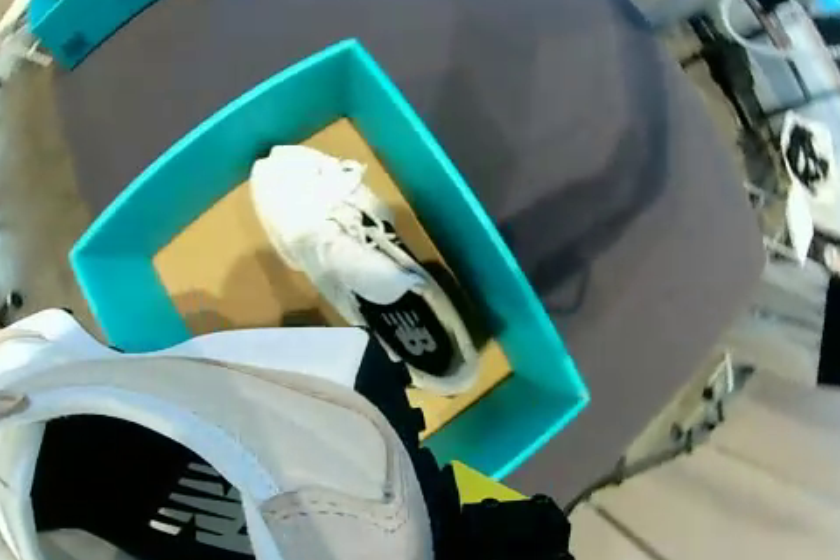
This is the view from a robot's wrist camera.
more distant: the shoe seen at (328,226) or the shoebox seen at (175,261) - the shoebox
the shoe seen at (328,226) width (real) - 77 millimeters
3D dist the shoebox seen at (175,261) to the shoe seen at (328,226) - 204 millimeters
